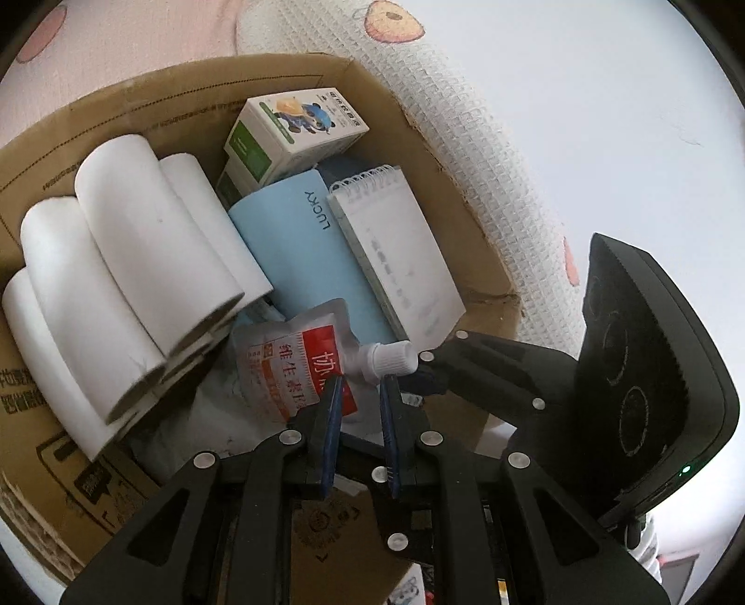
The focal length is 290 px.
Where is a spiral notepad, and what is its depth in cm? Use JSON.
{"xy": [396, 252], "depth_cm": 17.8}
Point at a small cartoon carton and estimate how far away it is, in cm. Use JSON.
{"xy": [298, 126], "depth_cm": 13.3}
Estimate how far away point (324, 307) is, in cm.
13.7
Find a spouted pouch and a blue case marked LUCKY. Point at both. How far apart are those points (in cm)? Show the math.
Spouted pouch: at (284, 368), depth ≈ 13.5 cm
Blue case marked LUCKY: at (298, 247), depth ≈ 14.6 cm
Offset across the image ≈ 6.2 cm
Depth offset = 14.6 - 13.5 = 1.1 cm
Straight-line distance = √(offset across the image² + depth offset²) = √(6.2² + 1.1²) = 6.3 cm
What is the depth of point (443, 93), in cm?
15.5
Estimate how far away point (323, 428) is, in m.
0.085
